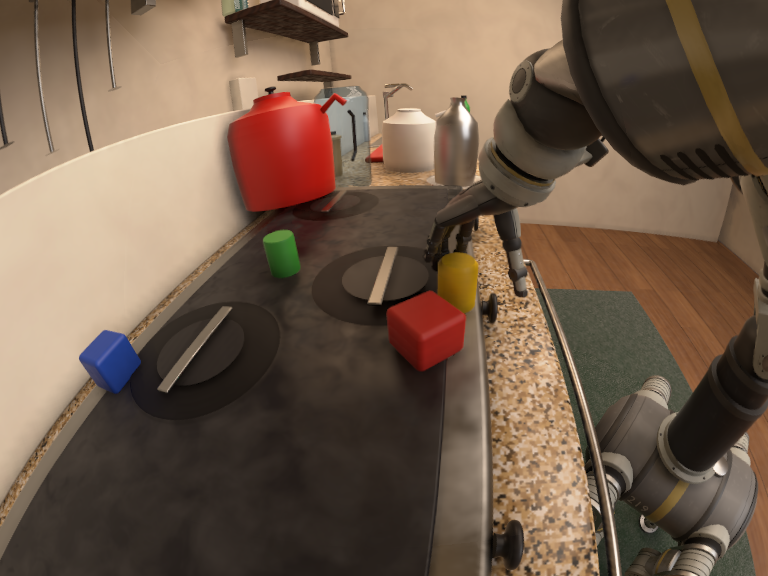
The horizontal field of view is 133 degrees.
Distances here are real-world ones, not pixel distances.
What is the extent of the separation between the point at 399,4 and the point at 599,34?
3007 mm

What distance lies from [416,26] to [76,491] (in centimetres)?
312.8

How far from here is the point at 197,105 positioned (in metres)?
1.049

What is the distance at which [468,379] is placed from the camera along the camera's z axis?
277 mm

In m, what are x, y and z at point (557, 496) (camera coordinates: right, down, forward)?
(0.137, 0.164, 0.199)

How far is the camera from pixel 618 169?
2.444 meters

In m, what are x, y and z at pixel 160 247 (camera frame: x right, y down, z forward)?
(-0.383, -0.069, 0.475)

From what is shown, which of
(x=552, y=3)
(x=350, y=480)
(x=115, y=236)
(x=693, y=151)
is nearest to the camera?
(x=693, y=151)

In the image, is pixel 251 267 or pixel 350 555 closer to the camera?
pixel 350 555

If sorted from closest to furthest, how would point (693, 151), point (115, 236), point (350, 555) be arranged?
point (693, 151) → point (350, 555) → point (115, 236)

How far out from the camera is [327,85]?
6.563ft

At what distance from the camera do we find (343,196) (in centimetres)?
72.8

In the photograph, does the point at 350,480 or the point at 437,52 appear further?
the point at 437,52

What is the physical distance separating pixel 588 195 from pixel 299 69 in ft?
8.930

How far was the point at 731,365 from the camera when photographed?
331mm

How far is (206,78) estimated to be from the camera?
1059mm

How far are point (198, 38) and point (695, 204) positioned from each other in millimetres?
4369

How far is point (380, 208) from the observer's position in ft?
2.146

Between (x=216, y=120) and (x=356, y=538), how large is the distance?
739mm

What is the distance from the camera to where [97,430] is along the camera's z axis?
0.728 feet

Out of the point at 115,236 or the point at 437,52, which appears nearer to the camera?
the point at 115,236

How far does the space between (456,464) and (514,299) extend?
27.1 centimetres

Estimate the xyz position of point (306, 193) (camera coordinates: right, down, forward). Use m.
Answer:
(-0.167, -0.204, 0.680)
